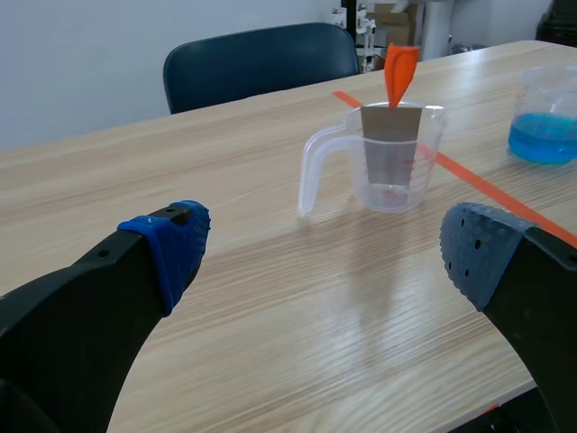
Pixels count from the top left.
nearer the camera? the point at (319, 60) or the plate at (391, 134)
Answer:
the plate at (391, 134)
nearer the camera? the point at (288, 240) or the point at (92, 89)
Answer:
the point at (288, 240)
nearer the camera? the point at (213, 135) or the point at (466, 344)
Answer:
the point at (466, 344)
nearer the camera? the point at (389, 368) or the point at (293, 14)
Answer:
the point at (389, 368)
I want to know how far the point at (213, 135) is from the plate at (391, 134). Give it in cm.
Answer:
around 33.6 centimetres
